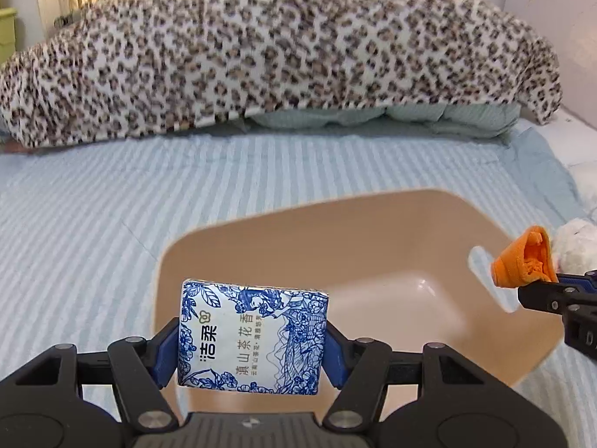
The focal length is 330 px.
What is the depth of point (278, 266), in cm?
30.5
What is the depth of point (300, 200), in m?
0.478
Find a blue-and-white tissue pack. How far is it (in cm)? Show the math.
Position in the image: (252, 336)
Edges: (246, 393), (255, 287)
Span in the image = sqrt((255 - 246)**2 + (393 - 287)**2) = 106 px
Physical span ~ 4.2 cm
Depth = focal length * physical span / span in the image = 330 * 4.2 / 106 = 13.1 cm
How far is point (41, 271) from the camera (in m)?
0.374
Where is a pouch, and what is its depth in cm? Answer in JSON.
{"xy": [524, 259], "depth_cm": 14.4}
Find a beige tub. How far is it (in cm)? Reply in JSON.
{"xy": [402, 220], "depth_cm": 30.7}
